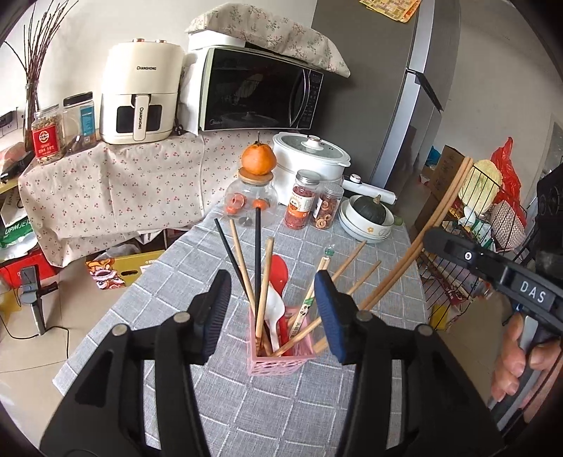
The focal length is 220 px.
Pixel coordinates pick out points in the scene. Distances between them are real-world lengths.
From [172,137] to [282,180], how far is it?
0.354 m

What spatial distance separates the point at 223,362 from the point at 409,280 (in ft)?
1.595

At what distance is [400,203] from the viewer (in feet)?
4.127

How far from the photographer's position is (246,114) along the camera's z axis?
593 mm

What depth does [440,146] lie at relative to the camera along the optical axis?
2.140 m

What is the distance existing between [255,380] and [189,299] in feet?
0.577

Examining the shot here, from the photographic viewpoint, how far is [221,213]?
549 millimetres

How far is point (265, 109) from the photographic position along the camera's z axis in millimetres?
628

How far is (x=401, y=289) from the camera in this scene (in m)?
0.444

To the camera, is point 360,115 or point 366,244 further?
point 360,115

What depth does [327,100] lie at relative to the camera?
2.802 ft

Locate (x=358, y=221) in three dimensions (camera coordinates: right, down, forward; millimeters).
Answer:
(230, 1, 541)

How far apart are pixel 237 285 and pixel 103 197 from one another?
0.441 meters

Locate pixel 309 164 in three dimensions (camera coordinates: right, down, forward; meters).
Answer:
(0.094, -0.143, 0.525)

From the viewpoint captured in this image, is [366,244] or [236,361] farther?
[366,244]

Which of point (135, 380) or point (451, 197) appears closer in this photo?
point (135, 380)

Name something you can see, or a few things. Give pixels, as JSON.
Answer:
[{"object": "checked tablecloth", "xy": [322, 405]}]

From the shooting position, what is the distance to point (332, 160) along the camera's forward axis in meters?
0.523
